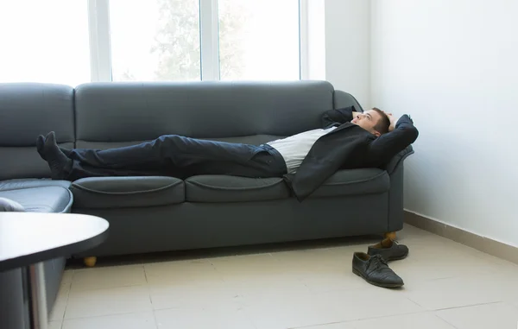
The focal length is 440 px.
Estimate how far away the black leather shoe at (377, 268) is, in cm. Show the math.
Edge pixels: (353, 254), (401, 286)
True span across the line of sight ≈ 24.5 cm
Span in the image = sqrt((401 - 353)^2 + (286 - 254)^2) = 58 px
Distance from the camera = focal length * true span / span in the image = 440 * 24.5 / 58 = 185.9 cm
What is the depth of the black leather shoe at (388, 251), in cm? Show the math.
Edge pixels: (367, 254), (407, 247)
True span across the line of sight ≈ 19.6 cm
Span in the image = sqrt((407 - 367)^2 + (254 - 247)^2) = 41 px
Distance from the camera = focal length * true span / span in the image = 440 * 19.6 / 41 = 210.3 cm
